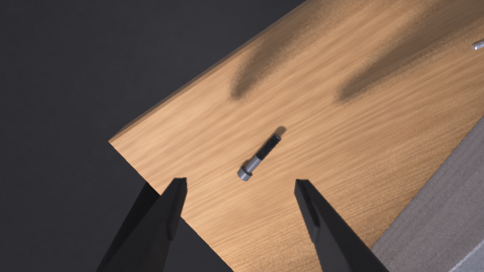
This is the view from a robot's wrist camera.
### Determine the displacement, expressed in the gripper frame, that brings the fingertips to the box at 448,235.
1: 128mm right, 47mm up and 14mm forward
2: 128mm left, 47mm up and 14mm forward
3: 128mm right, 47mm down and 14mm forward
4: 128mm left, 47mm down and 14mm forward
3

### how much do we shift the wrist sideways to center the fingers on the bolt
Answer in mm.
12mm right

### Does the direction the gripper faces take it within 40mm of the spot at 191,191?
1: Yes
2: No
2

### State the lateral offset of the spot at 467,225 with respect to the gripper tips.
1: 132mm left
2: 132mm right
2

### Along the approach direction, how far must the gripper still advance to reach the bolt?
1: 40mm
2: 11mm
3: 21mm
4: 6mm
1

